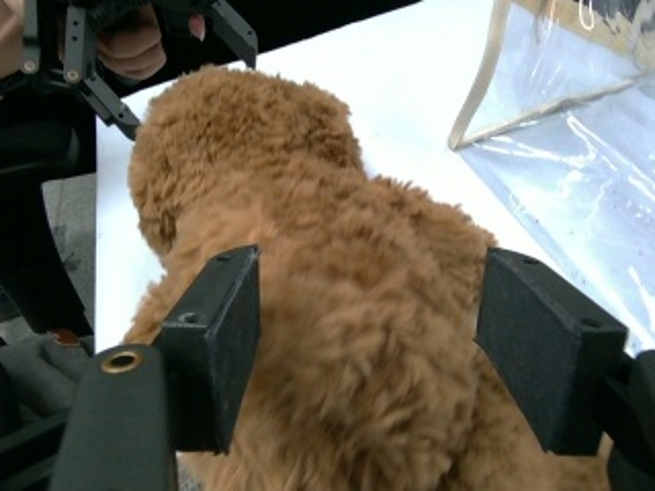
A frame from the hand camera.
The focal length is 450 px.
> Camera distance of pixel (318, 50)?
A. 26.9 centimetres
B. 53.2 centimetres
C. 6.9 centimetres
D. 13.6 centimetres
B.
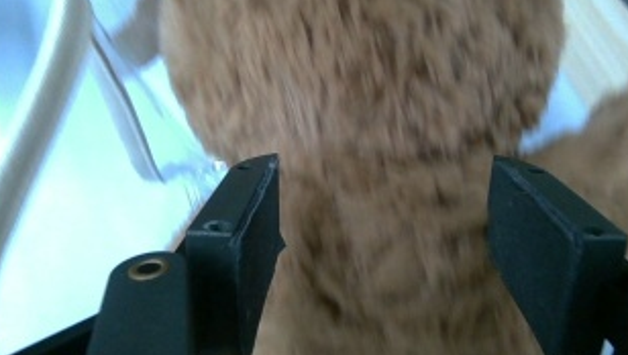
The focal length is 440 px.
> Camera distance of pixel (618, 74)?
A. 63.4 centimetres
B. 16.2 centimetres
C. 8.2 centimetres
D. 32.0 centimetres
D.
